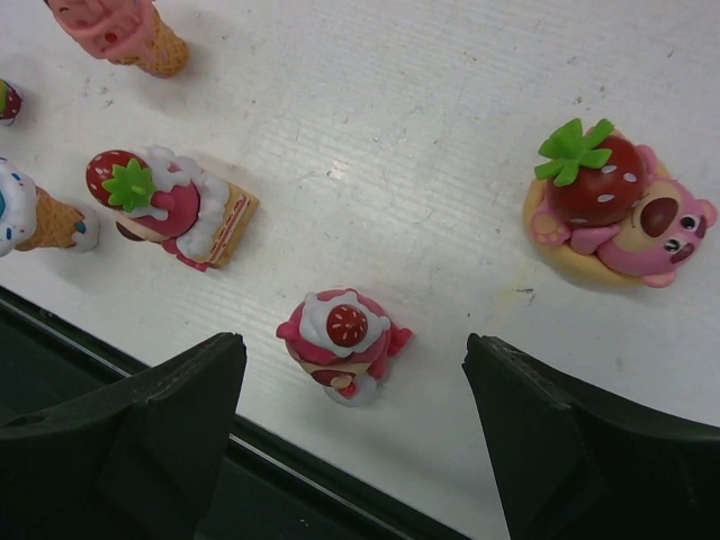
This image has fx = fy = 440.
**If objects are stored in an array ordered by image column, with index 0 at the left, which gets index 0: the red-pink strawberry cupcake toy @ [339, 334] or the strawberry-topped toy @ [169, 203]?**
the strawberry-topped toy

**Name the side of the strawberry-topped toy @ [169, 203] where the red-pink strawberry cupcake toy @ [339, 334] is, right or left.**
right

